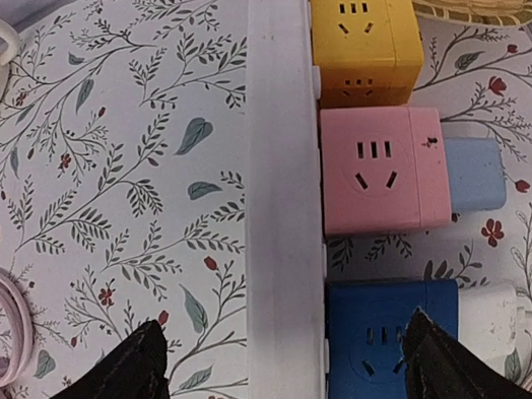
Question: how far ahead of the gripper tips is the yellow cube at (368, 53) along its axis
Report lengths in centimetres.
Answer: Roughly 11.4 centimetres ahead of the tips.

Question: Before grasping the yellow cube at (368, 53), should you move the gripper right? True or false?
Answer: true

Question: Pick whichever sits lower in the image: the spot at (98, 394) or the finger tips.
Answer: The spot at (98, 394) is lower in the image.

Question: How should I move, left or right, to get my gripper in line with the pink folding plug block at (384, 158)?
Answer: That's right.

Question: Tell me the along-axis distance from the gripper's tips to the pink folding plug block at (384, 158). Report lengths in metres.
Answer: Close to 0.076 metres.

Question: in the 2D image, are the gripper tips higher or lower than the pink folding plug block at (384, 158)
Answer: In the 2D image, the gripper tips appear lower than the pink folding plug block at (384, 158).

